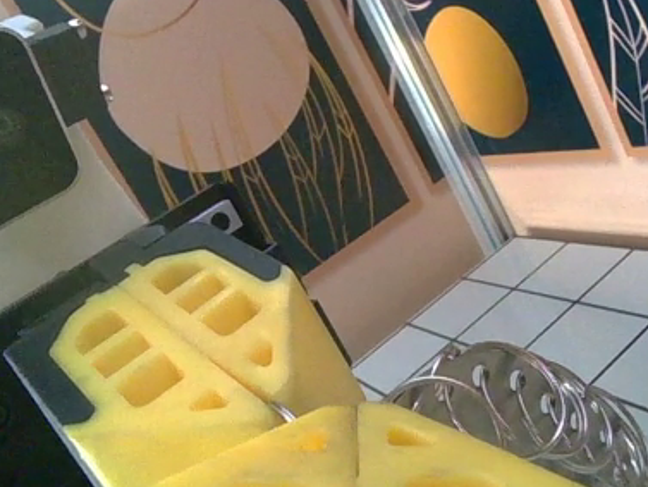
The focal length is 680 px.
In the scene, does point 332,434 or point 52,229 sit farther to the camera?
point 52,229

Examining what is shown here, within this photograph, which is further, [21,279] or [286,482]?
[21,279]

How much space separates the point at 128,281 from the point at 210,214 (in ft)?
0.150

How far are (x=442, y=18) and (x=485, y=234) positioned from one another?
0.314 meters

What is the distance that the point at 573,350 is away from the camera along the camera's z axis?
64.2 centimetres

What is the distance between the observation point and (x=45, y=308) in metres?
0.164

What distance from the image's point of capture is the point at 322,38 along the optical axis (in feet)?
2.807

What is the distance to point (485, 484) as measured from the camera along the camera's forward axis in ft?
0.234

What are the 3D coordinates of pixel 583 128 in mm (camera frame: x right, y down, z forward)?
(286, -127, 731)

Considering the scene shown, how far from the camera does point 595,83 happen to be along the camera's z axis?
68.0 centimetres

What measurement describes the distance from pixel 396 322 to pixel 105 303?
2.628 feet

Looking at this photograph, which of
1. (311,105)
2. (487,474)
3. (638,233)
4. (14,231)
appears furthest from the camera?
(311,105)

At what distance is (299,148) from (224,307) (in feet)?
2.411

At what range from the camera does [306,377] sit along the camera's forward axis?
0.117 m

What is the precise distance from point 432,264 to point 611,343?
0.347m

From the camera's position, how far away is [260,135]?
835mm

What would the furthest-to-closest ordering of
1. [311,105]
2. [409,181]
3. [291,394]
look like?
[409,181]
[311,105]
[291,394]

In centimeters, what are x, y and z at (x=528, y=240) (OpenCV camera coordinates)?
(26.9, -0.5, 88.8)

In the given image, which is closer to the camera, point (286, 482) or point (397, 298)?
point (286, 482)

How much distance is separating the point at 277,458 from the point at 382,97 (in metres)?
0.852

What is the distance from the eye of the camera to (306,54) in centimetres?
84.9

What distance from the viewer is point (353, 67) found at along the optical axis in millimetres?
876

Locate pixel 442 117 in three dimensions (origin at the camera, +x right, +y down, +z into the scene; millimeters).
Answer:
(160, -170, 903)
